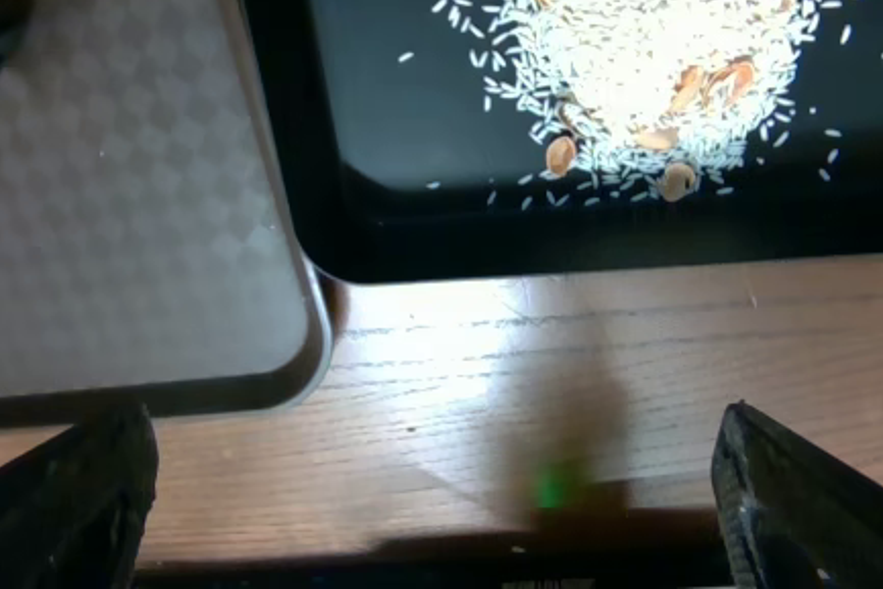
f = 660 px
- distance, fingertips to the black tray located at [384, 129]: 18.5 cm
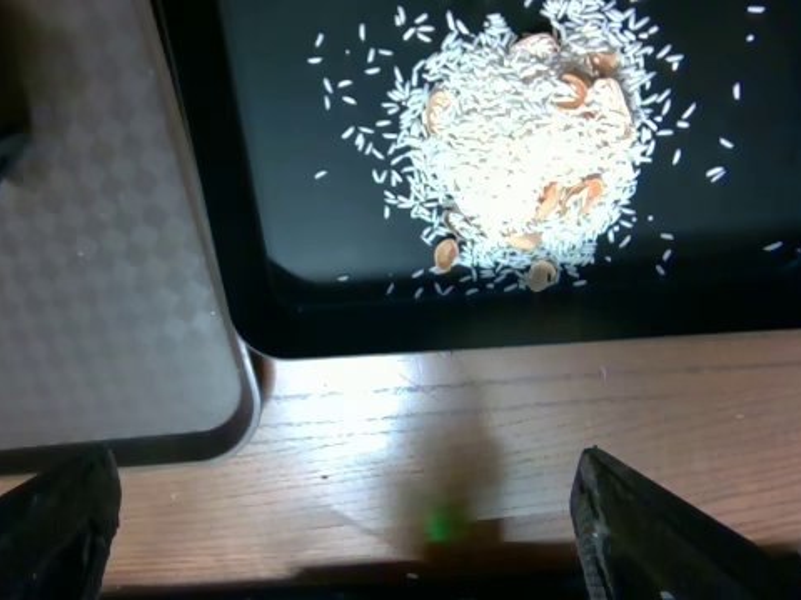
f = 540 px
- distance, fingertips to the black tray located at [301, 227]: 18.6 cm
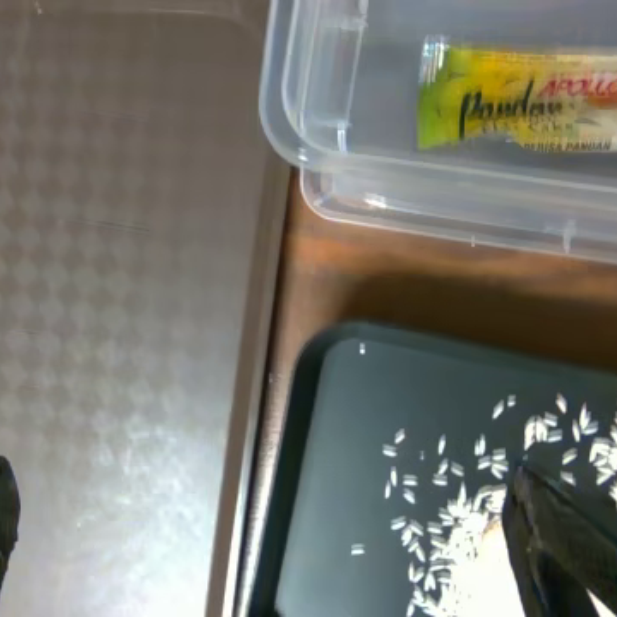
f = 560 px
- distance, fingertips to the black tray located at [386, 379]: 17.3 cm
